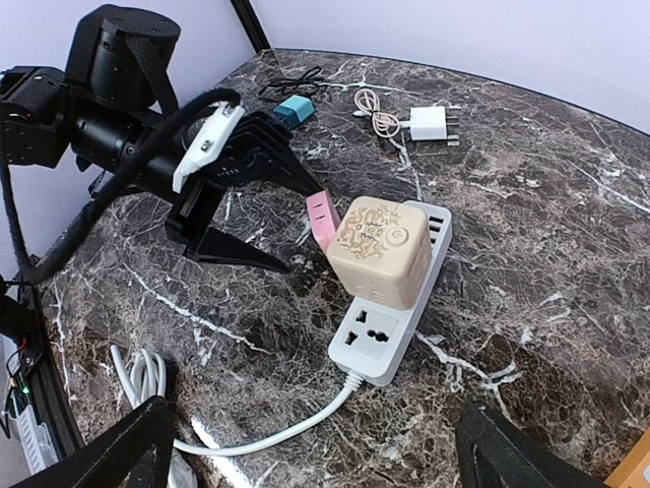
**Question:** For a loop over y counting up from 0 in top-left-origin pixel coordinates, which is reached first, the beige cube plug or the white power strip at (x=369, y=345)?
**Answer:** the beige cube plug

**Question:** If a scanner read this picture from top to bottom, which of the beige cube plug or the white power strip would get scanned last?
**Answer:** the white power strip

